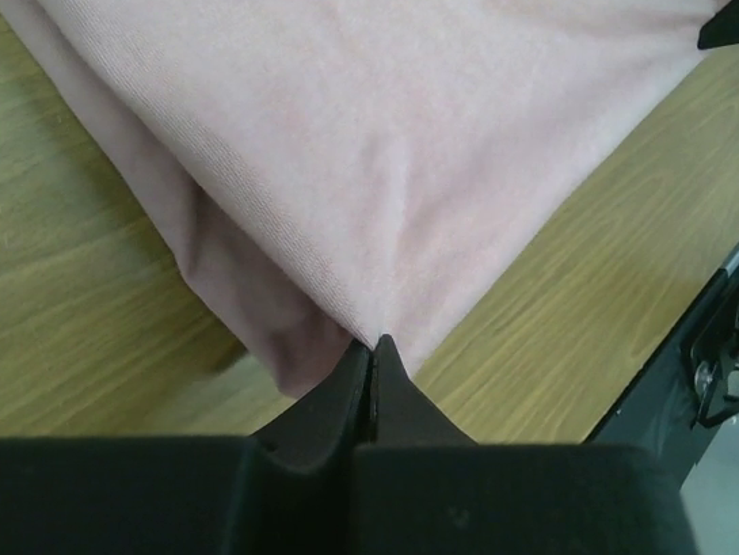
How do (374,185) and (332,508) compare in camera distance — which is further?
(374,185)

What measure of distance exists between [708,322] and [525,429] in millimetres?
239

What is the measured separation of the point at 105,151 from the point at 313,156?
62 millimetres

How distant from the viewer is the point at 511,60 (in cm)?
23.1

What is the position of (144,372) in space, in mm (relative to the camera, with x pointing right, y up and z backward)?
(-70, -29, -168)

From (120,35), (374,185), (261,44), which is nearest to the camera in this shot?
(120,35)

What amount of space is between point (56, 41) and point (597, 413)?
33.6 cm

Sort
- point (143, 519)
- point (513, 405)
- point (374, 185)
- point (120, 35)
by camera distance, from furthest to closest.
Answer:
point (513, 405), point (374, 185), point (120, 35), point (143, 519)

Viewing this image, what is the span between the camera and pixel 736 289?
451 mm

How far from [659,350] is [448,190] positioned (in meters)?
0.274

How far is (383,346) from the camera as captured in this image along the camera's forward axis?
0.131 meters

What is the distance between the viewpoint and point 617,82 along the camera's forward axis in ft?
0.842

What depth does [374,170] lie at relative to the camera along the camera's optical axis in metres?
0.193

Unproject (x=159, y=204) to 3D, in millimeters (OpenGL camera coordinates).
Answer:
(-64, 22, -164)

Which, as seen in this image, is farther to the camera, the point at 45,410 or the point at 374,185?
the point at 374,185

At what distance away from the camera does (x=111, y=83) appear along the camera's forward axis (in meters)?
0.144

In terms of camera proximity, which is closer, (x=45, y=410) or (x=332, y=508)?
(x=332, y=508)

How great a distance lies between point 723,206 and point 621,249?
17.8cm

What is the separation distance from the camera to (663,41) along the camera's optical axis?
0.264 meters

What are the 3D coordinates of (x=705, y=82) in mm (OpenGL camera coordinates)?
(264, 154, -401)

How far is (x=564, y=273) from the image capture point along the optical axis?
30.2cm

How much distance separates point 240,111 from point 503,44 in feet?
0.419

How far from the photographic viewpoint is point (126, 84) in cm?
14.6
